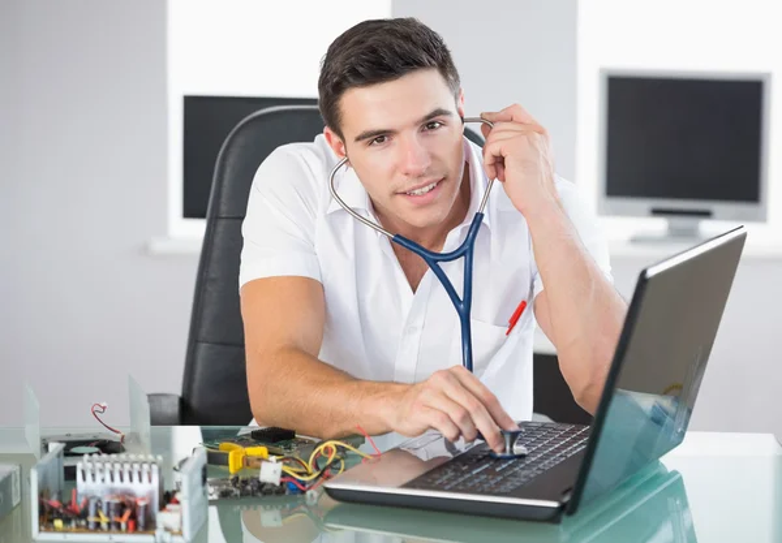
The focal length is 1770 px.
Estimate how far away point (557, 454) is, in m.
1.359
